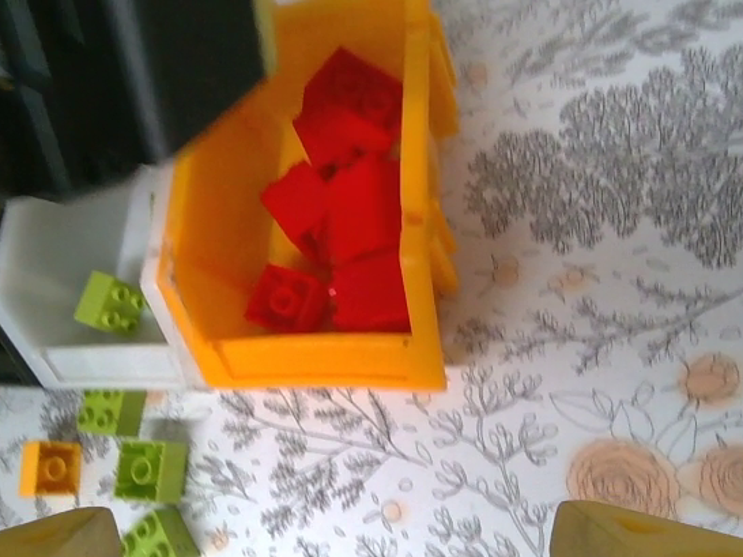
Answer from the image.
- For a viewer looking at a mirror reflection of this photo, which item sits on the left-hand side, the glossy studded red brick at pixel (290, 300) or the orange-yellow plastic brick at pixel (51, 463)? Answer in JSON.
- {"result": "the glossy studded red brick"}
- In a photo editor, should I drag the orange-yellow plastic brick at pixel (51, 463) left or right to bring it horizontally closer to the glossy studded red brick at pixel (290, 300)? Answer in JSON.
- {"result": "right"}
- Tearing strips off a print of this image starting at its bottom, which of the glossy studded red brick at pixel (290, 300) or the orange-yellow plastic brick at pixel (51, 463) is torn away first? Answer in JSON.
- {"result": "the orange-yellow plastic brick"}
